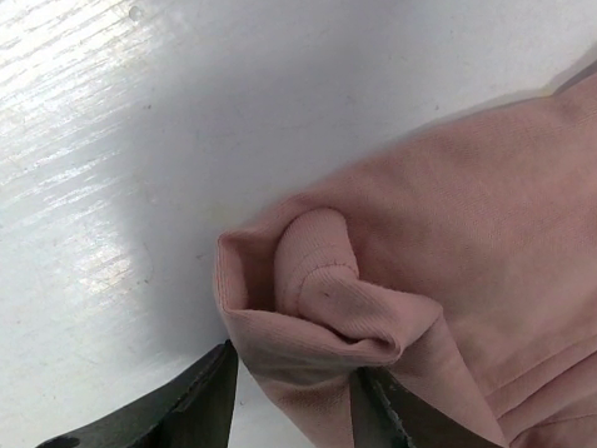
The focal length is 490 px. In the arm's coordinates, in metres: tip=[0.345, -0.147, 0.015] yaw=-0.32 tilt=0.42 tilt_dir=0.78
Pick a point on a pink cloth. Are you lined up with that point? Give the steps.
Pink cloth: pixel (515, 258)
Going straight down, the gripper lands at: (291, 356)
Gap right in the picture: about 0.069 m
Gap up in the picture: about 0.027 m
Picture right, in the arm's axes = (cos(yaw), sin(yaw)) = (cos(-0.32), sin(-0.32)) = (0.949, -0.315)
Picture up, in the arm's axes = (-sin(yaw), cos(yaw)) = (0.315, 0.949)
Move = gap right * picture right + gap up * picture up = 0.069 * (0.949, -0.315) + 0.027 * (0.315, 0.949) = (0.074, 0.004) m
New position = tip + move = (0.345, -0.147) + (0.074, 0.004) = (0.419, -0.143) m
Distance to move = sqrt(0.074^2 + 0.004^2) = 0.074 m
Lined up (within 0.02 m)? 0.074 >= 0.02, so no
